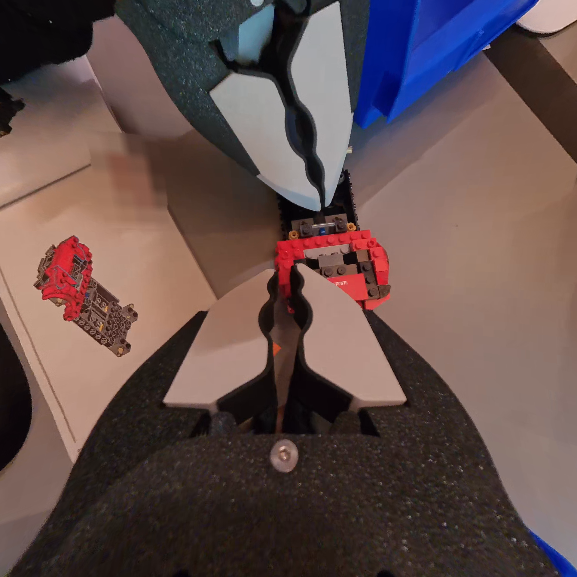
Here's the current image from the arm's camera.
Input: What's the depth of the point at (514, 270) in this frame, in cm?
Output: Maybe 18cm.
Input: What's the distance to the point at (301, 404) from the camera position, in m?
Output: The depth is 0.16m.
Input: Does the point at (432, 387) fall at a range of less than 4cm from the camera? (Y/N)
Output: N
